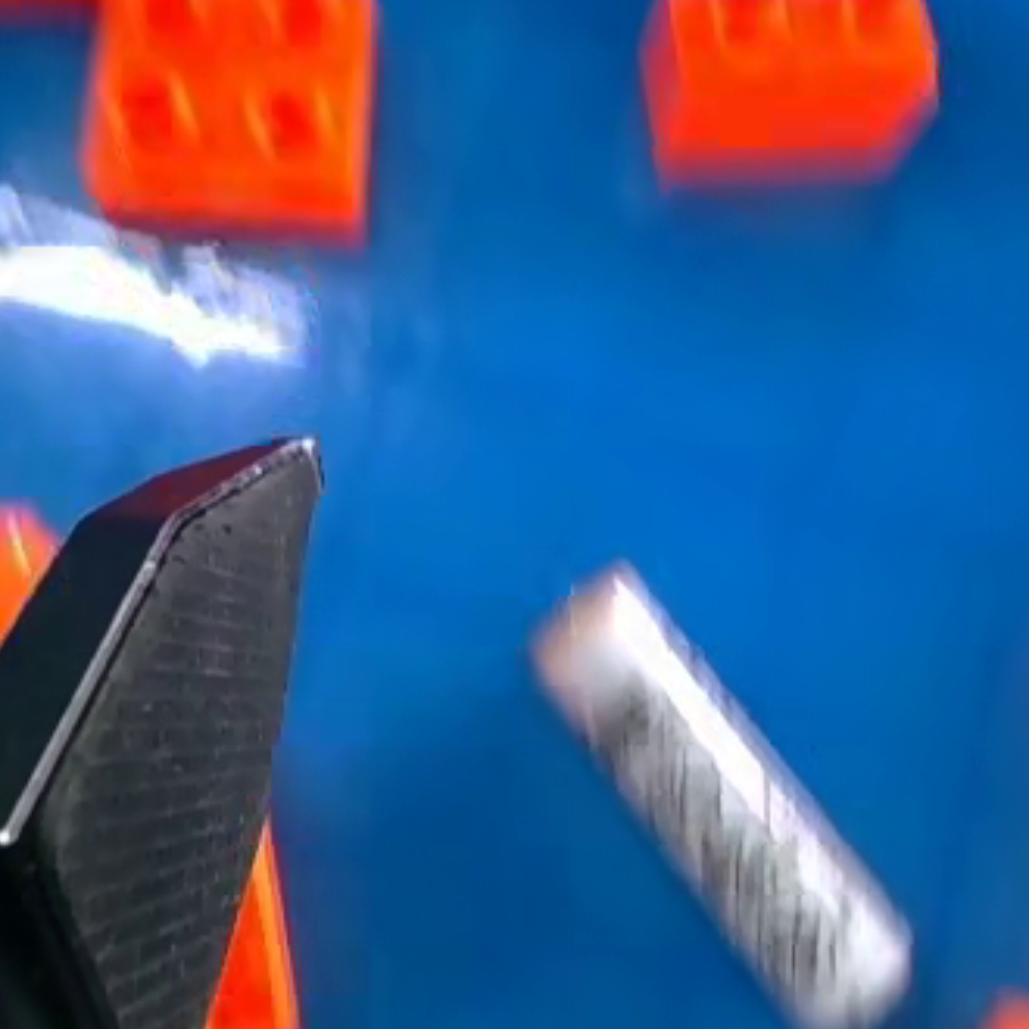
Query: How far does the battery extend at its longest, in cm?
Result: 5.9 cm
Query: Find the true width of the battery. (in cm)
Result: 1.7 cm
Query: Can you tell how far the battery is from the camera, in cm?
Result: 14.0 cm
